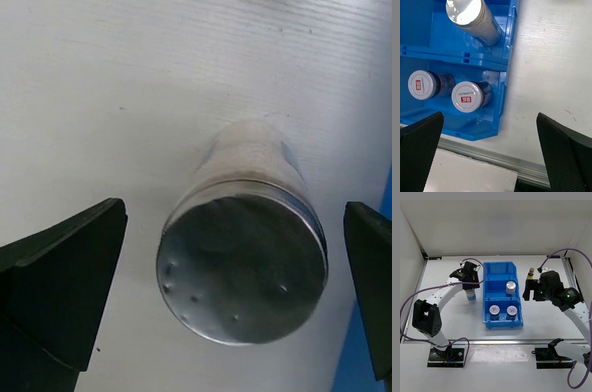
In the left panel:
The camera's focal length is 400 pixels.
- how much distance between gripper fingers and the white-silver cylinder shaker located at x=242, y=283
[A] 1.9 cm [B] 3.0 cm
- B
